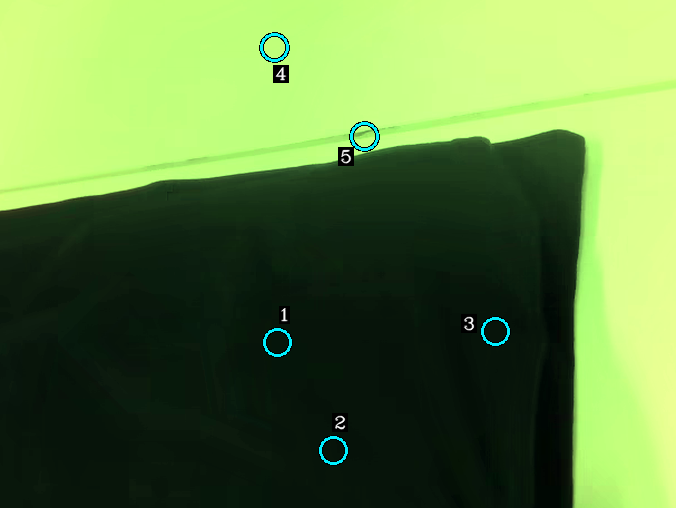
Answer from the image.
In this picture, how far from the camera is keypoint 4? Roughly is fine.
about 46 centimeters
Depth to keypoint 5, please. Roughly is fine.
about 36 centimeters
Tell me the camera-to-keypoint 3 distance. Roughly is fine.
about 26 centimeters
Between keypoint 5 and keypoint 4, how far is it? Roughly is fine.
about 13 centimeters
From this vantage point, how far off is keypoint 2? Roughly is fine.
about 25 centimeters
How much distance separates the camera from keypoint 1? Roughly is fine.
about 30 centimeters
